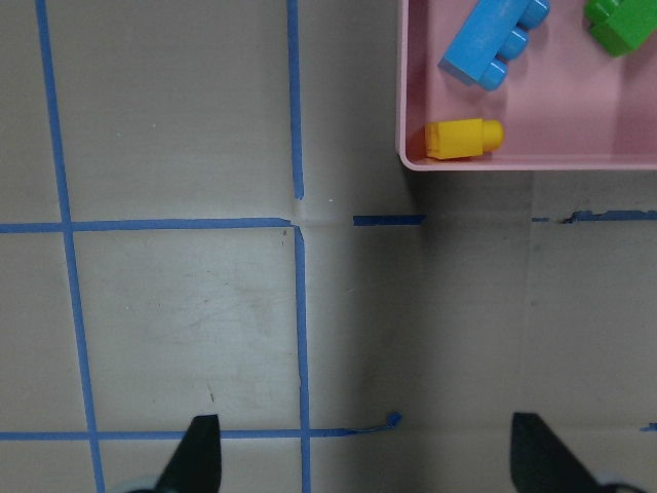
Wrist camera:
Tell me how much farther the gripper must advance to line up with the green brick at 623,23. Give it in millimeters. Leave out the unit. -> 279
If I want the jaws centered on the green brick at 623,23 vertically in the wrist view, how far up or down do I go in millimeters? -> up: 228
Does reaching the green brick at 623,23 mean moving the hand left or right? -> right
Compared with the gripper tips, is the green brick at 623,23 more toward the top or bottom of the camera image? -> top
